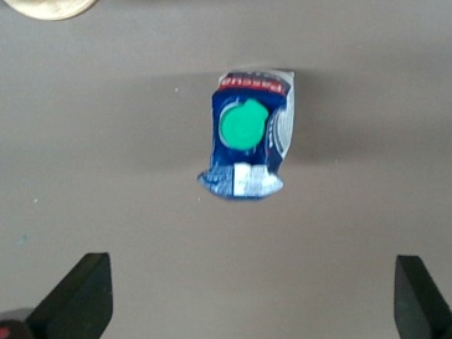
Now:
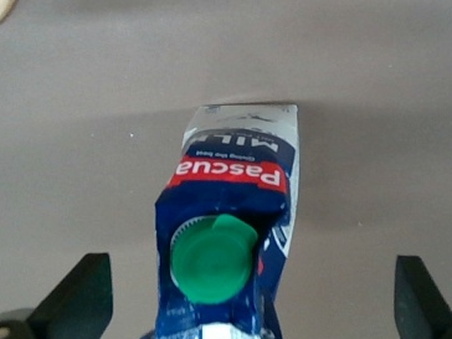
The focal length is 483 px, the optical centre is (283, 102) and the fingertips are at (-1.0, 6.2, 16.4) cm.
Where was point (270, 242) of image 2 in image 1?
[274, 129]
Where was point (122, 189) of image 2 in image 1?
[168, 130]
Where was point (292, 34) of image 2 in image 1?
[293, 22]
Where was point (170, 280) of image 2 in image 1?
[219, 137]
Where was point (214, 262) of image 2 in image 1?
[244, 124]
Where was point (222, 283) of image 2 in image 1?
[247, 138]
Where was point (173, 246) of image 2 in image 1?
[221, 118]
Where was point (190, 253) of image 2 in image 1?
[230, 122]
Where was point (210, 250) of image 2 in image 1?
[242, 118]
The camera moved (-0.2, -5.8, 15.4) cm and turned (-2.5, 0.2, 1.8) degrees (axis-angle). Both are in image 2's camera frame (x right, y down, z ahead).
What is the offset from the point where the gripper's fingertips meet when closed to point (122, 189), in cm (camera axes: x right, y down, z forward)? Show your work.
In image 1: (168, 130)
Lens distortion: small
Without the rotation = (168, 130) rotated by (2.5, -0.2, -1.8) degrees = (167, 113)
Disparity in y = 113 - 189 = -76 px
Pixels from centre = 113 - 102 = 11 px
Depth = (focal length * move down - pixels from centre * move ahead) / disparity = (483 * (-5.8) - 11 * 15.4) / (-76) = (-2801.4 - 169.4) / (-76) = -2970.8 / (-76) = 39.1 cm
Right of the camera = (x - centre x) * depth / focal length = (122 - 283) * 39.1 / 483 = -13.0 cm
Down from the camera = (y - centre y) * depth / focal length = (189 - 102) * 39.1 / 483 = 7.0 cm
From the fingertips = (right, down, depth) - fingertips = (-13.0, 7.0, 39.1) - (-1.0, 6.2, 16.4) = (-12.0, 0.8, 22.7) cm
If I closed now, would that point be between the fingertips? no
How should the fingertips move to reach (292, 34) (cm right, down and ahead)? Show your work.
In image 1: (293, 22)
Lens distortion: small
Without the rotation = (293, 22) rotated by (2.5, -0.2, -1.8) degrees = (289, 0)
Disparity in y = 0 - 34 = -34 px
Pixels from centre = 0 - 102 = -102 px
Depth = (focal length * move down - pixels from centre * move ahead) / disparity = (483 * (-5.8) - (-102) * 15.4) / (-34) = (-2801.4 - (-1570.8)) / (-34) = -1230.6 / (-34) = 36.2 cm
Right of the camera = (x - centre x) * depth / focal length = (292 - 283) * 36.2 / 483 = 0.7 cm
Down from the camera = (y - centre y) * depth / focal length = (34 - 102) * 36.2 / 483 = -5.1 cm
From the fingertips = (right, down, depth) - fingertips = (0.7, -5.1, 36.2) - (-1.0, 6.2, 16.4) = (1.7, -11.3, 19.8) cm
If I closed now, would that point be between the fingertips? no
